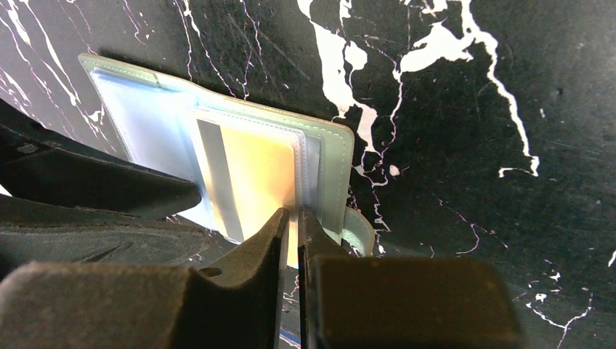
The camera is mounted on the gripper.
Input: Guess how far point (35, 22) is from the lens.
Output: 0.182 meters
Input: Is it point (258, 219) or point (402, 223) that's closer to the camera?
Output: point (402, 223)
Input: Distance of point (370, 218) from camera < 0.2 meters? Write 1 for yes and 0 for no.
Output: 1
